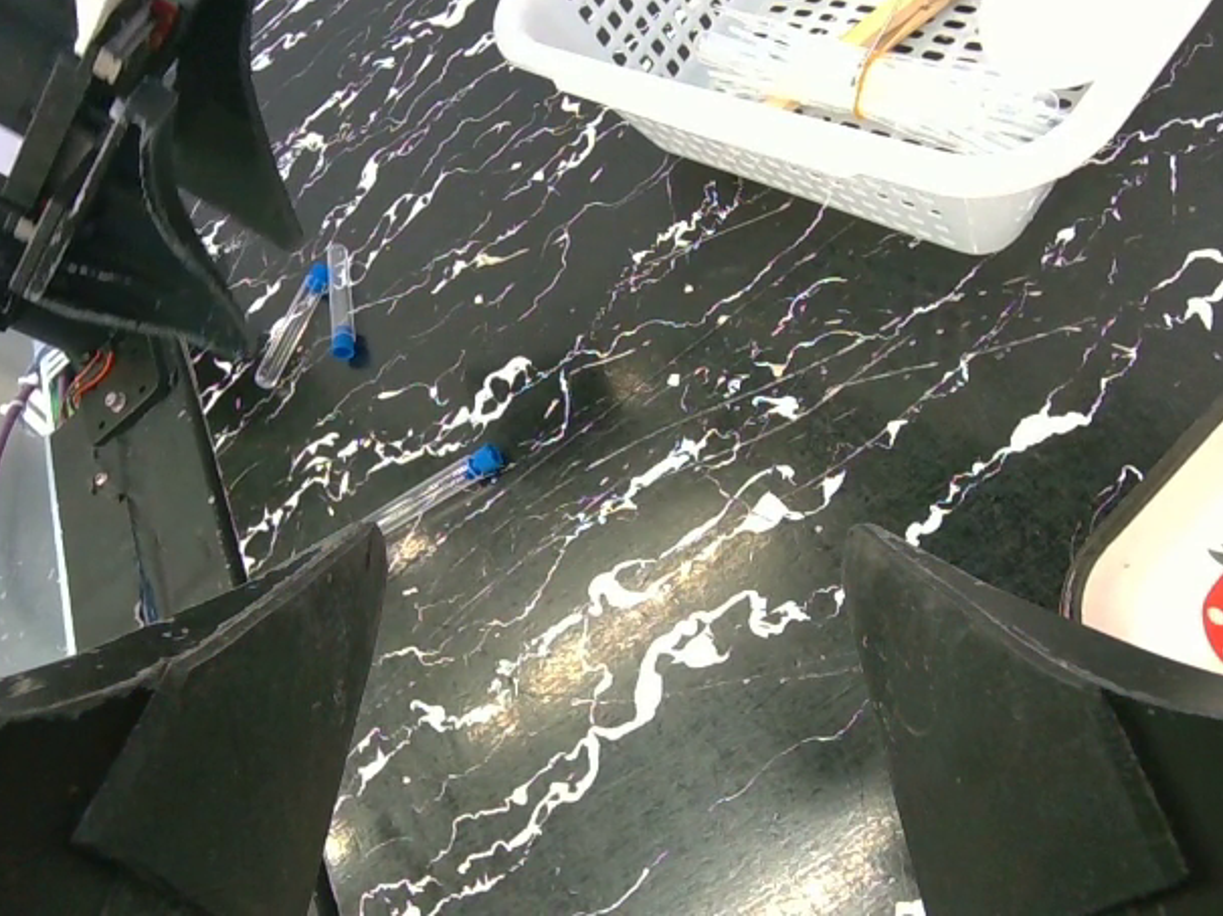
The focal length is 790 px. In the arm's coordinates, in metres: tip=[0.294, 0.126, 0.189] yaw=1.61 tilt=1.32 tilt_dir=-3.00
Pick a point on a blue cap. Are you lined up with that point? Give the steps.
Blue cap: pixel (488, 462)
Spot straight below the gripper: (800, 671)
Offset right in the image ~ -0.140 m
Offset up in the image ~ 0.108 m
Image right, in the arm's axes = (cos(yaw), sin(yaw)) = (cos(1.61), sin(1.61)) = (-0.039, 0.999)
Image up, in the arm's axes = (-sin(yaw), cos(yaw)) = (-0.999, -0.039)
Move = offset right * image right + offset up * image up = -0.140 * (-0.039, 0.999) + 0.108 * (-0.999, -0.039) = (-0.102, -0.144) m
Target = tip + move = (0.294, 0.126) + (-0.102, -0.144) = (0.192, -0.018) m
Length of the move = sqrt((-0.102)**2 + (-0.144)**2) = 0.176 m
Lined up (within 0.02 m)? 0.176 >= 0.02, so no
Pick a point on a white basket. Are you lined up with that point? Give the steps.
White basket: pixel (605, 21)
Spot straight below the gripper: (800, 671)
Offset right in the image ~ -0.048 m
Offset up in the image ~ 0.296 m
Image right, in the arm's axes = (cos(yaw), sin(yaw)) = (cos(1.61), sin(1.61)) = (-0.039, 0.999)
Image up, in the arm's axes = (-sin(yaw), cos(yaw)) = (-0.999, -0.039)
Move = offset right * image right + offset up * image up = -0.048 * (-0.039, 0.999) + 0.296 * (-0.999, -0.039) = (-0.294, -0.059) m
Target = tip + move = (0.294, 0.126) + (-0.294, -0.059) = (0.000, 0.067) m
Length of the move = sqrt((-0.294)**2 + (-0.059)**2) = 0.300 m
Lined up (within 0.02 m)? 0.300 >= 0.02, so no
